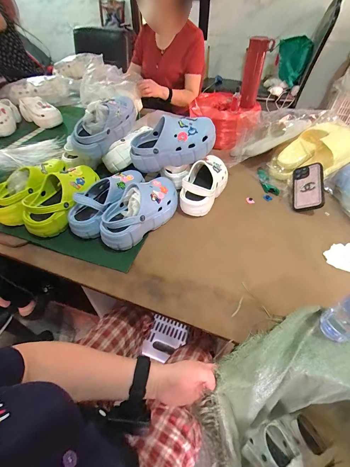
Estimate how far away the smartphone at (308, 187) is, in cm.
69.5
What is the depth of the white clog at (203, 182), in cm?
70.4
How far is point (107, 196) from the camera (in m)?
0.574
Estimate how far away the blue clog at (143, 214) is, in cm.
62.3
